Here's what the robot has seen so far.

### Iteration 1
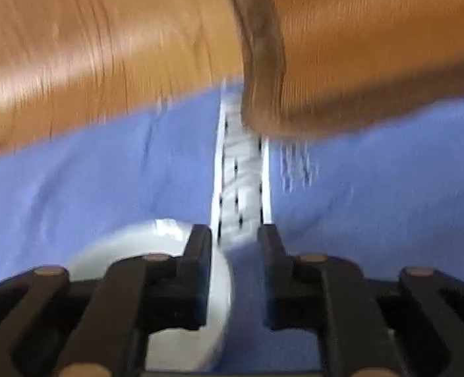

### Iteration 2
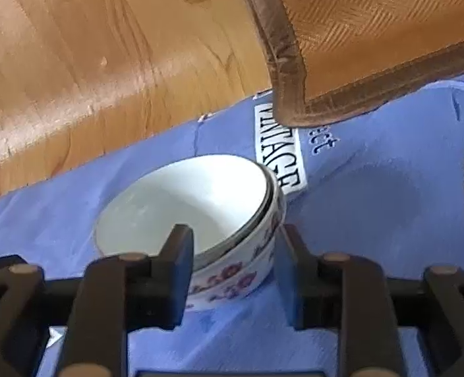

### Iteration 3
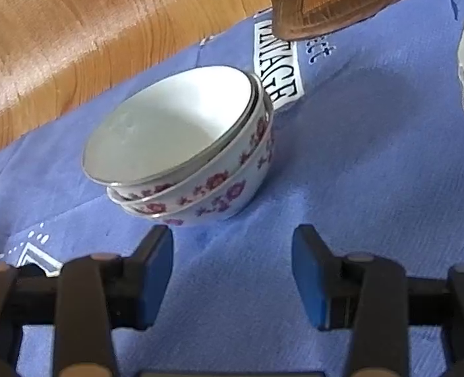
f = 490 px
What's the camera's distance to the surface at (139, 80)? Approx. 19.2 inches.
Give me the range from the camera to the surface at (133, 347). Approx. 8.1 inches.
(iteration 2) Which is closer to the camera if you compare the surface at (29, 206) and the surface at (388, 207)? The surface at (388, 207).
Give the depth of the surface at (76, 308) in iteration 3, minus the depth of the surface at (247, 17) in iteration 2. -17.2 inches.
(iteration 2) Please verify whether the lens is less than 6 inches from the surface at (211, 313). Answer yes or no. No.
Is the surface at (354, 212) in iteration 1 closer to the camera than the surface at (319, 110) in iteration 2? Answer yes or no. Yes.
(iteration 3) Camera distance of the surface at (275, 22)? Approx. 16.1 inches.
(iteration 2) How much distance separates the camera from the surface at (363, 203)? Approx. 10.1 inches.
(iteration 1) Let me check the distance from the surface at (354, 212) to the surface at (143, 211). Approx. 5.2 inches.
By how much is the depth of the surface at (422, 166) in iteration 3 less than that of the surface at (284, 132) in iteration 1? 4.3 inches.
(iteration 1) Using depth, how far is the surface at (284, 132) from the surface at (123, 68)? Approx. 9.1 inches.
